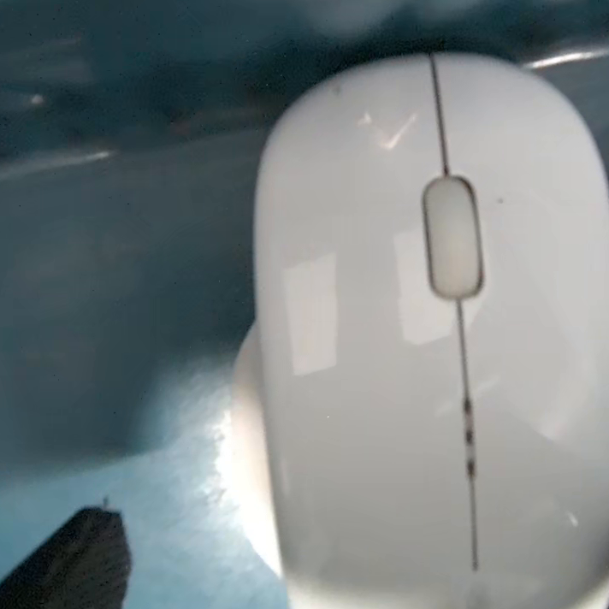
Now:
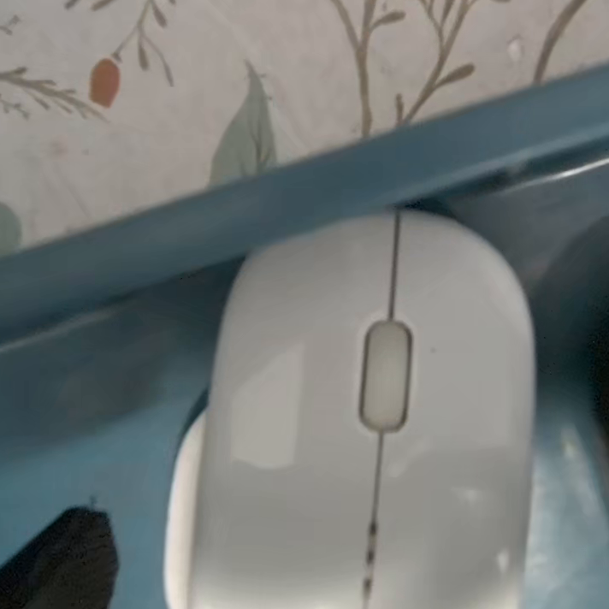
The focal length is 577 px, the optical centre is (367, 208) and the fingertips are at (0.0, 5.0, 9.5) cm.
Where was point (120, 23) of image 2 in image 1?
out of view
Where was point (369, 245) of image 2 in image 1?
[407, 93]
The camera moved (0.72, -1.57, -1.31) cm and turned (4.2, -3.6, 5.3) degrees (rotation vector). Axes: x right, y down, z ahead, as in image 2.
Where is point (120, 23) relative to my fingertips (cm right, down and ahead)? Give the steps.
Match in image 1: out of view, so can't triangulate
Estimated depth ≈ 11.0 cm
Right of the camera ≈ -4.7 cm
Down from the camera ≈ -3.3 cm
From the fingertips = (right, down, depth) − fingertips = (-4.7, -3.3, 11.0) − (0.0, 5.0, 9.5) = (-4.7, -8.3, 1.5) cm
Between the fingers? no
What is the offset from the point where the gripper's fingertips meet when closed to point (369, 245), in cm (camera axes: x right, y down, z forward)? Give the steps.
Match in image 1: (407, 93)
Lens distortion: small
Without the rotation = (407, 93) rotated by (-4.2, 3.6, -5.3) degrees = (434, 131)
Disparity in y = 131 − 245 = -114 px
Pixels from centre = 131 − 208 = -77 px
Depth = (focal length × move down − pixels from centre × move ahead) ÷ disparity = (577 × (-1.57) − (-77) × (-1.31)) ÷ (-114) = (-905.89 − 100.87) ÷ (-114) = -1006.76 ÷ (-114) = 8.8 cm
Right of the camera = (x − centre x) × depth ÷ focal length = (369 − 367) × 8.8 ÷ 577 = 0.0 cm
Down from the camera = (y − centre y) × depth ÷ focal length = (245 − 208) × 8.8 ÷ 577 = 0.6 cm
From the fingertips = (right, down, depth) − fingertips = (0.0, 0.6, 8.8) − (0.0, 5.0, 9.5) = (0.0, -4.4, -0.7) cm
Between the fingers? no
